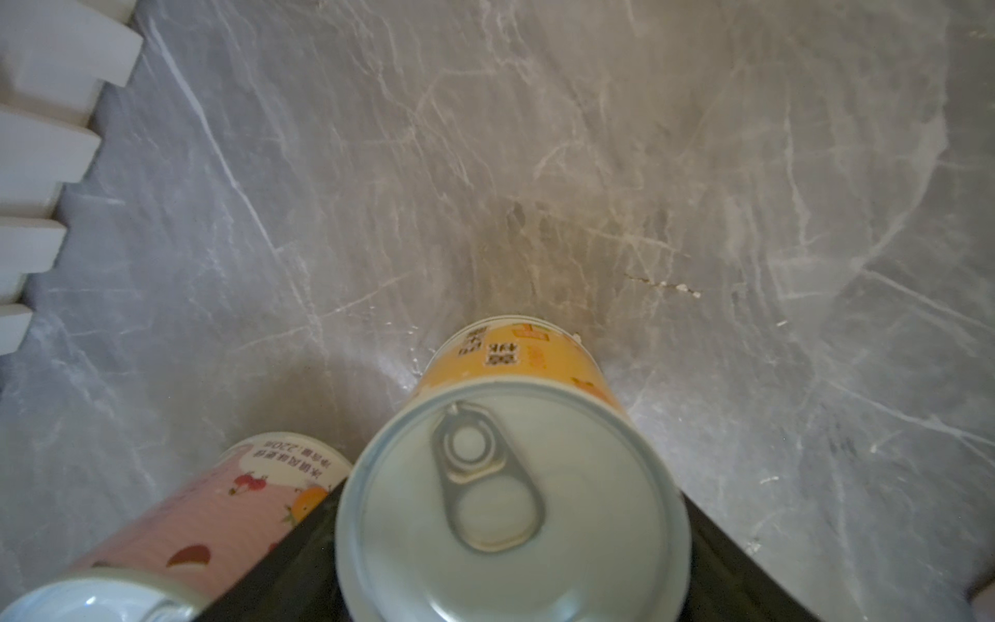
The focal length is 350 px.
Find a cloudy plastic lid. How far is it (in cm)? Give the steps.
Position in the image: (544, 529)
Edges: (341, 500), (681, 500)
Apparent size = 681 - 341 = 340 px
True size ≈ 7.0 cm
Distance from the camera = focal length × true size / apparent size = 350 × 7.0 / 340 = 7.2 cm
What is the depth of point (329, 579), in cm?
7.8
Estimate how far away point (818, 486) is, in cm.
13.4
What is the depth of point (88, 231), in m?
0.130
